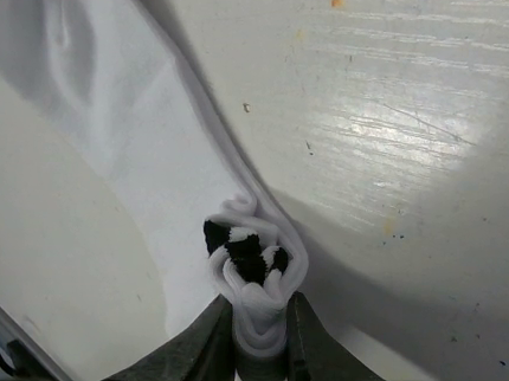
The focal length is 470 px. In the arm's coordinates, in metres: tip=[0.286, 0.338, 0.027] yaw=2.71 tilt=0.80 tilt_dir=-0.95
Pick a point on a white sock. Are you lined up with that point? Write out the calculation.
White sock: pixel (63, 31)
Where the gripper would land if lowered straight down: (294, 282)
Offset right in the picture: about -0.097 m
Offset up in the picture: about 0.075 m
Picture right, in the arm's axes = (cos(yaw), sin(yaw)) = (cos(2.71), sin(2.71)) = (-0.908, 0.418)
Picture up, in the arm's axes = (-sin(yaw), cos(yaw)) = (-0.418, -0.908)
Move = offset right * picture right + offset up * picture up = -0.097 * (-0.908, 0.418) + 0.075 * (-0.418, -0.908) = (0.057, -0.109) m
Target = tip + move = (0.286, 0.338) + (0.057, -0.109) = (0.343, 0.229) m
Length of the move = sqrt(0.057^2 + (-0.109)^2) = 0.123 m
Lined up (within 0.02 m)? 0.123 >= 0.02, so no
